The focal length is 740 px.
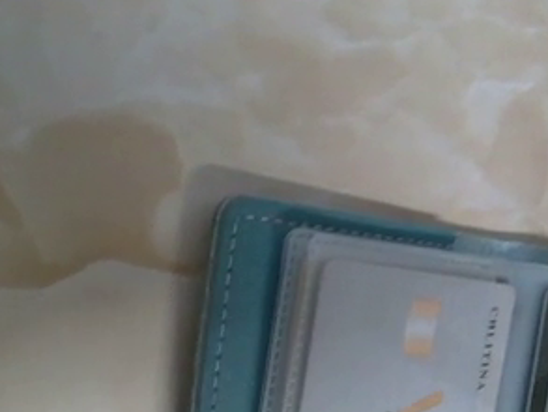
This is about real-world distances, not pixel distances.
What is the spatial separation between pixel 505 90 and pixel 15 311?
0.382 ft

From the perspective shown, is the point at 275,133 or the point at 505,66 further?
the point at 505,66

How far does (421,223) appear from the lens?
15.7cm

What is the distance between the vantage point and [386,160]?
15.1 centimetres

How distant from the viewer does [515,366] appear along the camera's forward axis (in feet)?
0.522

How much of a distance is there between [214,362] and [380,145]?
0.057 metres

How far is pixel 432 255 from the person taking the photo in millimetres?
145

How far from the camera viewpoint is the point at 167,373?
12.6 centimetres

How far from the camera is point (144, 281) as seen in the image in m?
0.124

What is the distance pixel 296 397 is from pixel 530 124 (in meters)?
0.091

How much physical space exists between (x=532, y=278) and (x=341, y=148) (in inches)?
2.16

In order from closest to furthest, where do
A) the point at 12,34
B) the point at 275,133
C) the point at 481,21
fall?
the point at 12,34, the point at 275,133, the point at 481,21

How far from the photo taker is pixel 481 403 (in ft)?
0.501

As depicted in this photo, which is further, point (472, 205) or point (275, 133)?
point (472, 205)

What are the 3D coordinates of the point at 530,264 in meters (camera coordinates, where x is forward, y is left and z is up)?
(0.164, -0.057, -0.013)

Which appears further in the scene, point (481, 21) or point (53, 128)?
point (481, 21)

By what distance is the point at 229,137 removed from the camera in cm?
13.2

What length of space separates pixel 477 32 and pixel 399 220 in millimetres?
46

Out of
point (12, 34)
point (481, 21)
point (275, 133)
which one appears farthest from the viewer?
point (481, 21)

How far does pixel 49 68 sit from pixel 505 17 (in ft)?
0.339

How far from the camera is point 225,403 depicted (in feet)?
0.406

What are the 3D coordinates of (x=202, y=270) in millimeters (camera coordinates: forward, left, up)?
(130, 12, -11)

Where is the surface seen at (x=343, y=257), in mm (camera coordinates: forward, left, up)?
(130, -12, -9)
